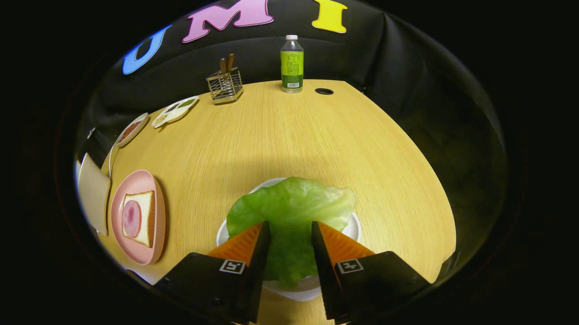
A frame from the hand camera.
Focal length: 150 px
Please compare the tabletop at <289, 135> and the white tray at <355, 232> and say which is nearer to the camera.
A: the white tray
B: the tabletop
A
Estimate how far the white tray at <355, 232> lies from the spot at <345, 72> in the physical scene.
A: 0.795 m
B: 0.166 m
C: 0.363 m
D: 0.076 m
A
Is the spot at <373, 194> located more distant from the camera compared to the spot at <376, 90>?
A: No
B: Yes
A
farther from camera: the spot at <371, 222> than the spot at <345, 72>?
A: No
B: Yes
A
